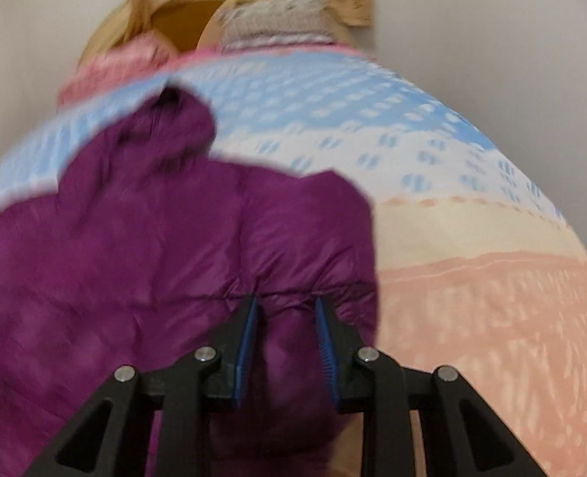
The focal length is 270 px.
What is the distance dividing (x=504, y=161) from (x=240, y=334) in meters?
0.41

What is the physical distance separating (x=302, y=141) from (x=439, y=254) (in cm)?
19.3

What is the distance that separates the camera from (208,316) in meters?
0.13

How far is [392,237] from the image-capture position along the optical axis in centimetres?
17.9

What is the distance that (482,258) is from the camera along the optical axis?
16.2 cm

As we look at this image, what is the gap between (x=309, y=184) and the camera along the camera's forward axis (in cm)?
19.1

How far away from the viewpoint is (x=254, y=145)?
28.7cm

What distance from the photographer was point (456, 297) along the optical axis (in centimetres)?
14.2

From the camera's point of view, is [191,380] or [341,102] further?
[341,102]

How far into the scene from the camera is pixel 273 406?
0.10m

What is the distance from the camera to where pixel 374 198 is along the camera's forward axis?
0.687 ft

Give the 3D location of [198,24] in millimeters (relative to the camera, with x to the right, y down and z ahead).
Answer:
(-518, -1207, 1075)

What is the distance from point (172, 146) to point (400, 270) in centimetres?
26.0

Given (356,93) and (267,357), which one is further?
(356,93)

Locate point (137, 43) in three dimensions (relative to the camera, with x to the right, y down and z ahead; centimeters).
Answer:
(-84.8, -108.2, 99.1)

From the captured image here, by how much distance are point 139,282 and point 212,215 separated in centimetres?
6.9

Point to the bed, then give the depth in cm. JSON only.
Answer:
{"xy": [488, 270], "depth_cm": 15.4}

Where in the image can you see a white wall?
(510, 47)
